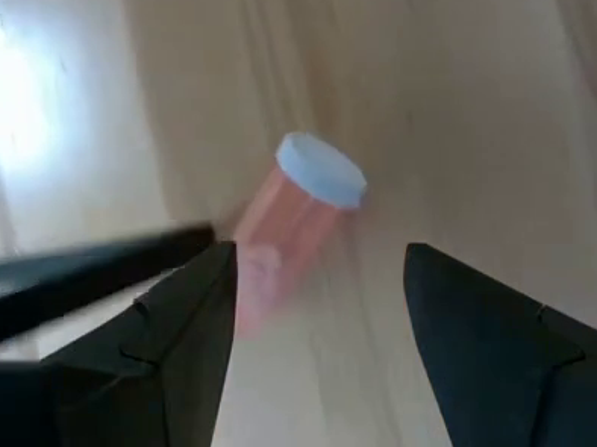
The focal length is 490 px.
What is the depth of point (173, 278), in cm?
8.4
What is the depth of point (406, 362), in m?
0.145
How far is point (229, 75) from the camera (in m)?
0.161
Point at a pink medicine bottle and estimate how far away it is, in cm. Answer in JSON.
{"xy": [290, 221], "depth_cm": 15.2}
